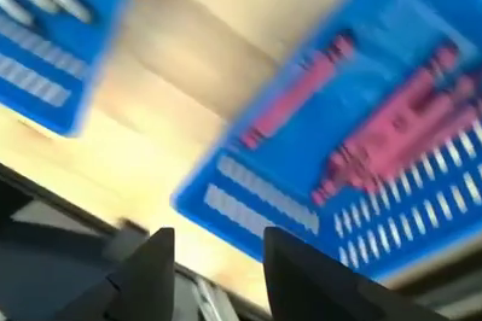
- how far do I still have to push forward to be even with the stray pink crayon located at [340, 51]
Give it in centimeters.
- 10.1 centimetres
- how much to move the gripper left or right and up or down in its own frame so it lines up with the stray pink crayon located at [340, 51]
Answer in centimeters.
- 6.4 centimetres to the right; 4.6 centimetres up
